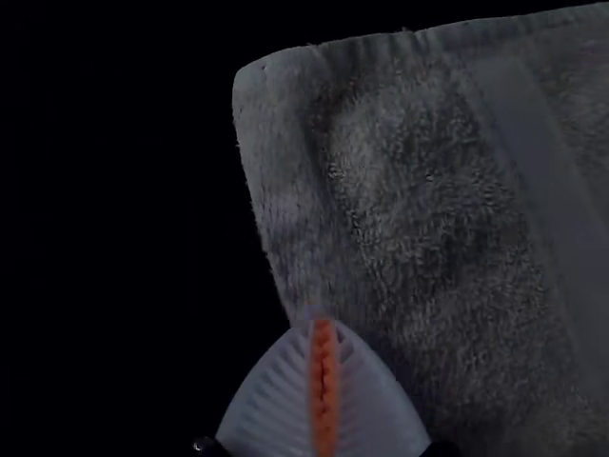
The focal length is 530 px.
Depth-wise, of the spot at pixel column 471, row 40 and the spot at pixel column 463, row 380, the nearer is the spot at pixel column 463, row 380.
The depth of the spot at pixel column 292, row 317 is 119 millimetres.
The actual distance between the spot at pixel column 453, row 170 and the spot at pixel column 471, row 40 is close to 46 millimetres.
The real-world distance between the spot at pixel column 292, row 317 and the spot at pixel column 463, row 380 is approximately 44 millimetres.
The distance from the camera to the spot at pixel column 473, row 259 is 127 millimetres.
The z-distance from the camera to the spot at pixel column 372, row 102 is 133 millimetres.
